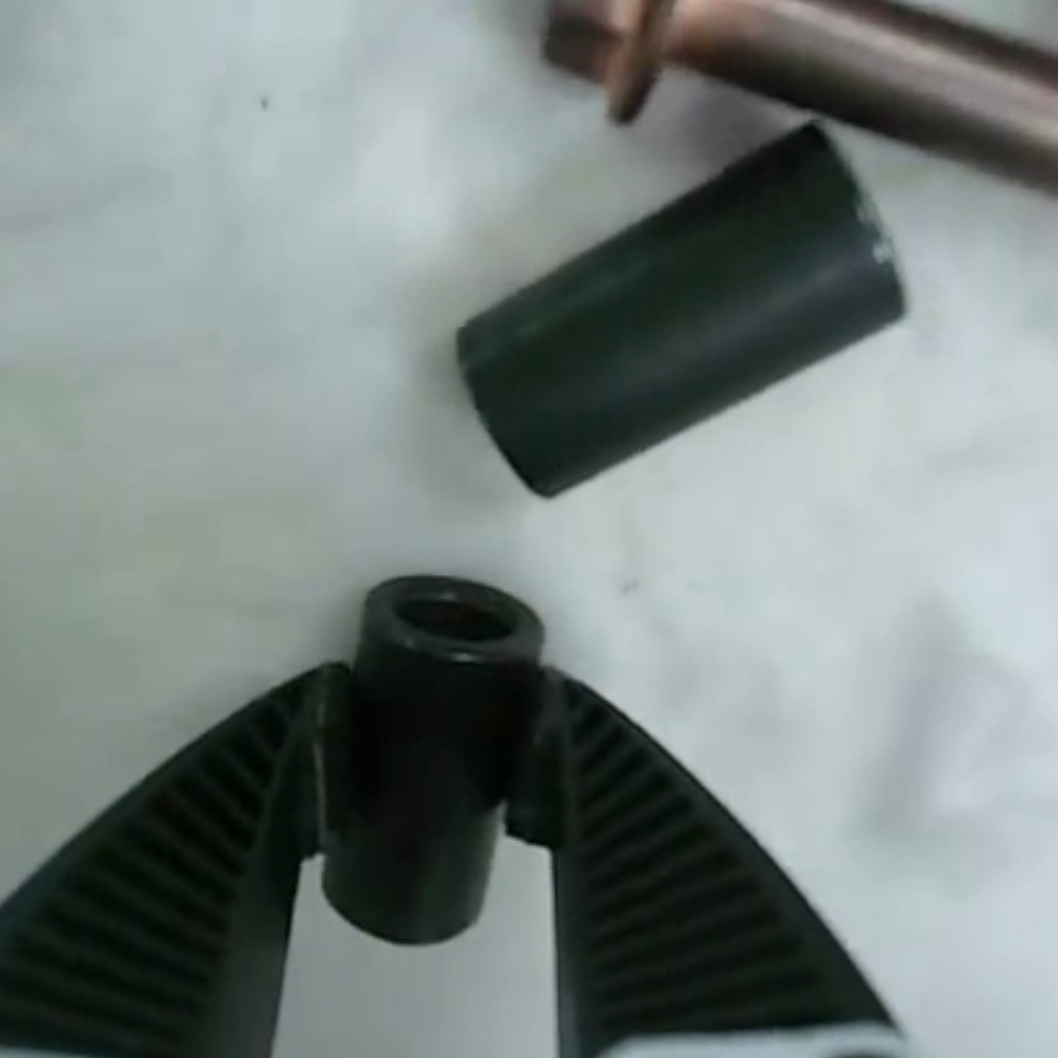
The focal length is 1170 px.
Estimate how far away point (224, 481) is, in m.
0.136
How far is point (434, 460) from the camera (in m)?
0.132
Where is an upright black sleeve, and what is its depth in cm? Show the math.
Pixel: (429, 812)
Edges: (360, 929), (476, 585)
Apparent size = sqrt((476 - 360)^2 + (929 - 585)^2) = 363 px
Physical size ≈ 4.3 cm
Distance = focal length * physical size / apparent size = 1170 * 4.3 / 363 = 13.9 cm
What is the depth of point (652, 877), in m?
0.102
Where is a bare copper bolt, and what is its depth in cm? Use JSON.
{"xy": [898, 84], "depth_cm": 10.4}
